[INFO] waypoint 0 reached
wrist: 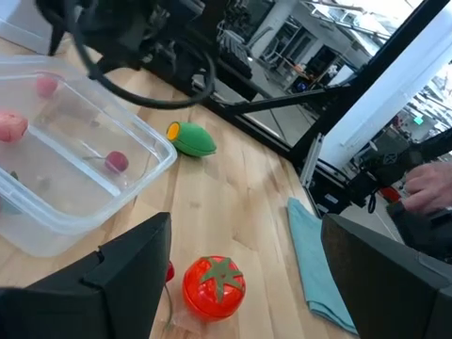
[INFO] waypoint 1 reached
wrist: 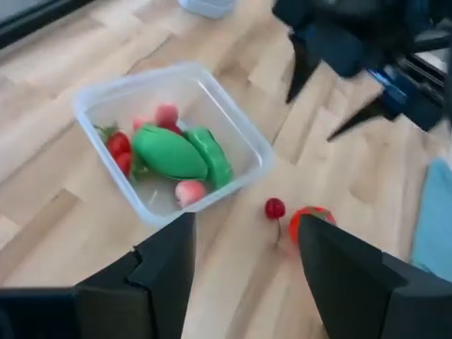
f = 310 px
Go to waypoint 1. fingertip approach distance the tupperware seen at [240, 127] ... 27.9 cm.
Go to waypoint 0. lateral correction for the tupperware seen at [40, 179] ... Left by 18.0 cm.
